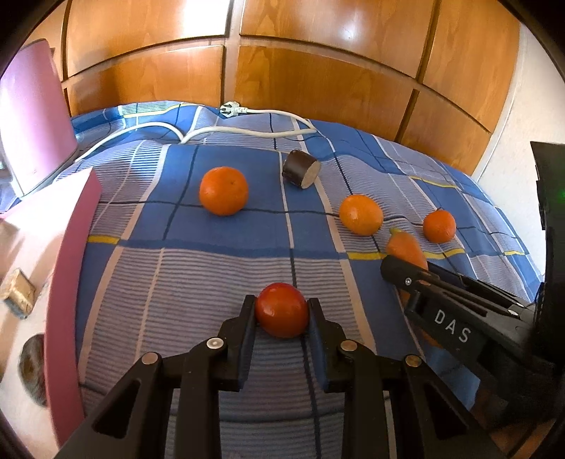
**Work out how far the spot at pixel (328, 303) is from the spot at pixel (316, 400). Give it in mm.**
approximately 61 millimeters

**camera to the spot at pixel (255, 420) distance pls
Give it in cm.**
approximately 7.9 centimeters

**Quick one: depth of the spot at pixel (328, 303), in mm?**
approximately 133 millimeters

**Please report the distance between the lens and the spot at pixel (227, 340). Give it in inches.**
approximately 3.2 inches

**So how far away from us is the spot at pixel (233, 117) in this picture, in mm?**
approximately 337 millimeters

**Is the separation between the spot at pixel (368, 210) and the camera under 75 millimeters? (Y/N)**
N

